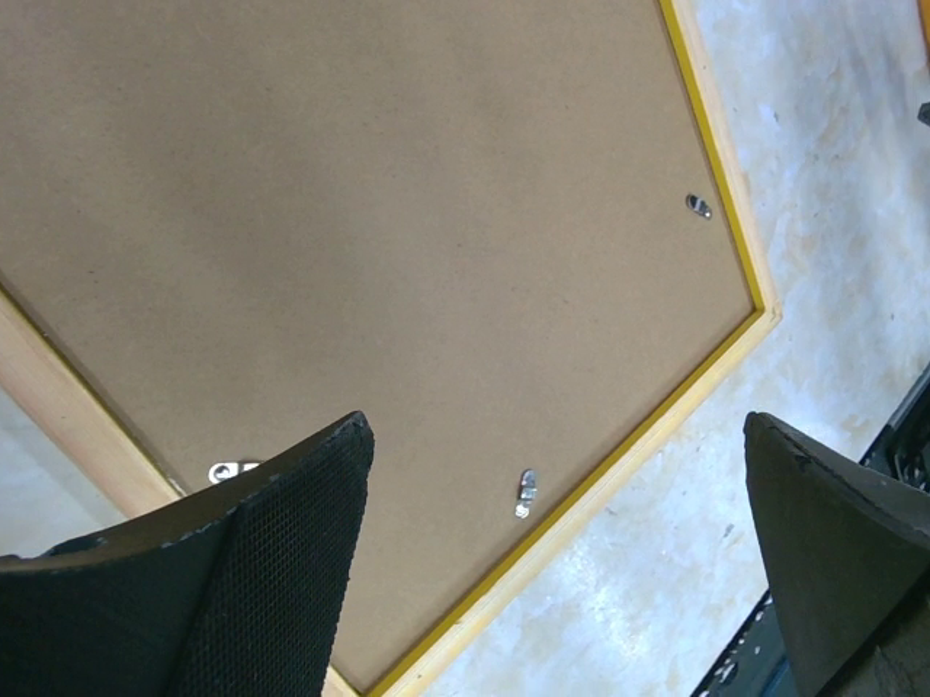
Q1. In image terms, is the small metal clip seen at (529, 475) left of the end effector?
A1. Yes.

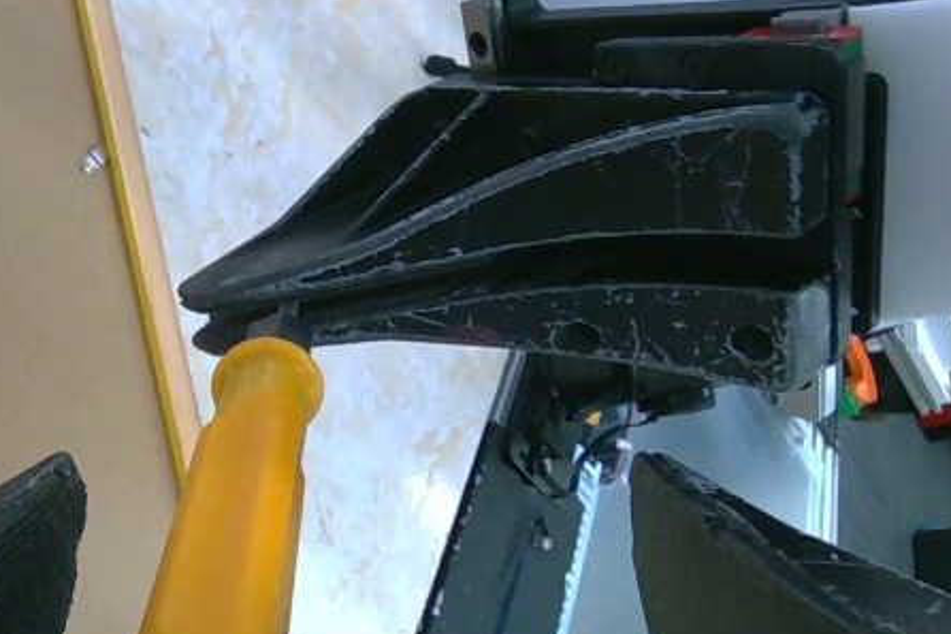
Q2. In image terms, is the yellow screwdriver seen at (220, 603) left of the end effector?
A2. Yes.

